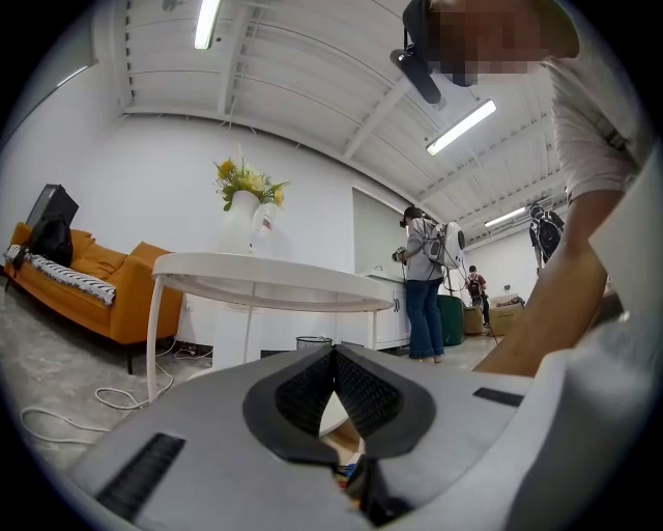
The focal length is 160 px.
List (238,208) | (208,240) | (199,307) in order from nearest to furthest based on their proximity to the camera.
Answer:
(238,208) → (199,307) → (208,240)

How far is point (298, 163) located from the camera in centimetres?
196.6

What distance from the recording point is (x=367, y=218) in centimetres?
241.6

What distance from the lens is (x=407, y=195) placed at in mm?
2823

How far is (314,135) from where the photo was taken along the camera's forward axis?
199.5 centimetres

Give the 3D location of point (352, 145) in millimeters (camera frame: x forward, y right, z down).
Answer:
(1980, 309, -1767)

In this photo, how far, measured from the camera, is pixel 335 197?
210.4 cm

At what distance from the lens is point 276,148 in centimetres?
184.9

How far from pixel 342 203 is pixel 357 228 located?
0.421m

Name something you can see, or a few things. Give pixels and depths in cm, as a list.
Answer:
- standing person [424,285]: 129.7 cm
- table [270,283]: 15.2 cm

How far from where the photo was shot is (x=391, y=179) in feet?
8.852

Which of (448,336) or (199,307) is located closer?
(199,307)

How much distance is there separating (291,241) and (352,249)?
2.605 ft

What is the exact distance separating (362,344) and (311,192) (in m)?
1.828

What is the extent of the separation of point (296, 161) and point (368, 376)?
248.4 centimetres

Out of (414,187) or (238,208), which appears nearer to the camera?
(238,208)

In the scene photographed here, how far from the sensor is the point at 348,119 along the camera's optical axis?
1.746 metres

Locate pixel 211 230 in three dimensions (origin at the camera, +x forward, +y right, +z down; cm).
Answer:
(122.1, -110.5, -31.6)
